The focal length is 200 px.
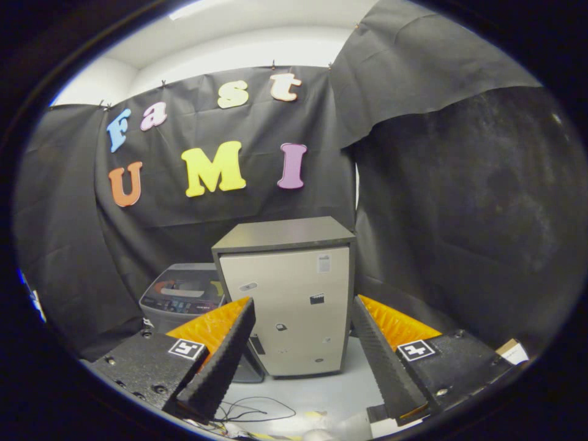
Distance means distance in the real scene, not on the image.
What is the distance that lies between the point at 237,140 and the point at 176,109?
0.511 meters

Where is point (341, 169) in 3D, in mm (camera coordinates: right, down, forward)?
(251, -316, 1006)

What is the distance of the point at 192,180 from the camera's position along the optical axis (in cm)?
96.5

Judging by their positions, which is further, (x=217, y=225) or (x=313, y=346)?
(x=217, y=225)

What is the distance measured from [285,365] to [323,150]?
1.220 metres

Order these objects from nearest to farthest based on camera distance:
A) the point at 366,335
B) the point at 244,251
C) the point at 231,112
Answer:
1. the point at 366,335
2. the point at 244,251
3. the point at 231,112

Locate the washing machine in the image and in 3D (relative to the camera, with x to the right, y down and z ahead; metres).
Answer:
[183, 297], at (-0.404, 0.312, 0.575)

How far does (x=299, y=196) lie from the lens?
1.077 m

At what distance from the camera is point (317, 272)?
491 millimetres

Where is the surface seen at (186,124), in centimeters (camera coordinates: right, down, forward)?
(-63.8, -63.9, 88.2)

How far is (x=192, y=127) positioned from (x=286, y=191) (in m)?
0.722

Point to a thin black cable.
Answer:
[253, 409]

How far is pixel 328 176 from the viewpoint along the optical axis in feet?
3.368

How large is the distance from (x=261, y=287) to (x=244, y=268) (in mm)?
78

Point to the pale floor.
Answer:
(315, 392)

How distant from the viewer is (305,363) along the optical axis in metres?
0.586

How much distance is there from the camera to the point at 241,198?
1.036 m

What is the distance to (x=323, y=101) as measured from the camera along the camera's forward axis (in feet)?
3.145

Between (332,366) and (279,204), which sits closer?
(332,366)

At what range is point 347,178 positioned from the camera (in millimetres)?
1005
